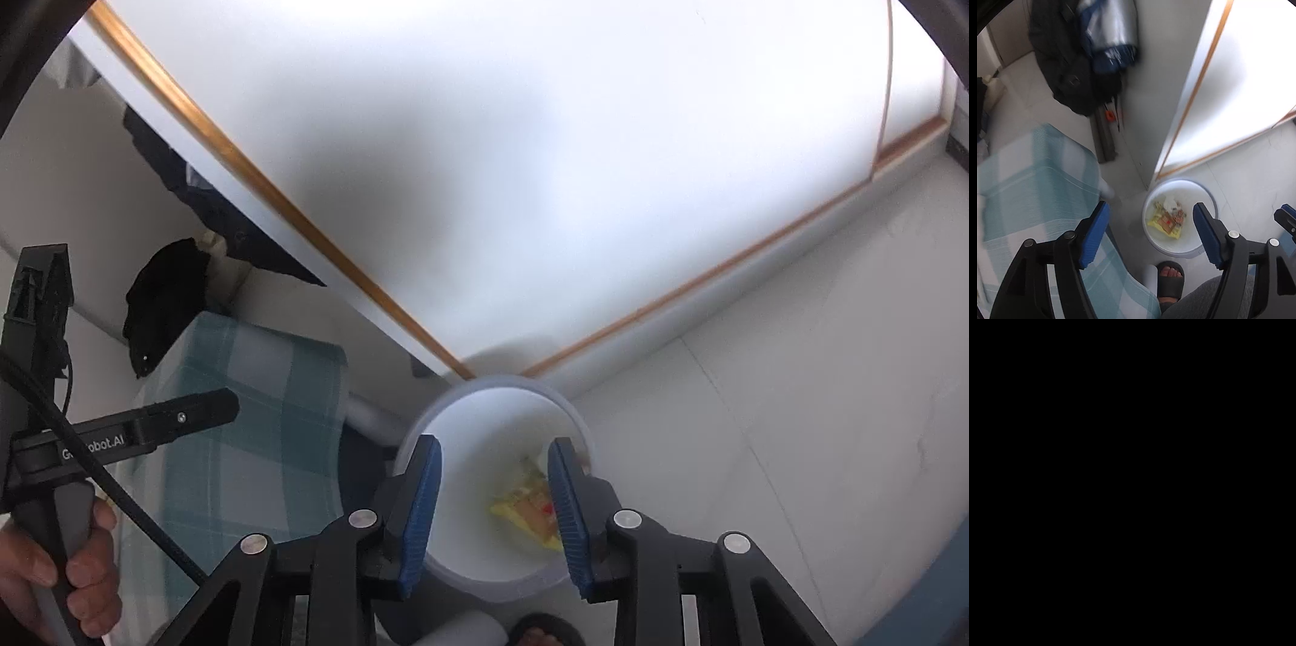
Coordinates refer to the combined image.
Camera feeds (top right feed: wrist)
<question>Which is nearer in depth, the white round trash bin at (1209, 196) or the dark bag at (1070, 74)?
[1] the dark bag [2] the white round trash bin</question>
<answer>1</answer>
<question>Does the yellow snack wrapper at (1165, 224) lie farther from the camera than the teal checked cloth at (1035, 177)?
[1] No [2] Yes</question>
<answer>2</answer>
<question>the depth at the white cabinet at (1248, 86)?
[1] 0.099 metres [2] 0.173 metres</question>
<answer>2</answer>
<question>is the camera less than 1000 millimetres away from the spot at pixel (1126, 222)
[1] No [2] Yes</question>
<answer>2</answer>
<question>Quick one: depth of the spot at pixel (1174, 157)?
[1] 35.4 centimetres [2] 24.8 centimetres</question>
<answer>1</answer>
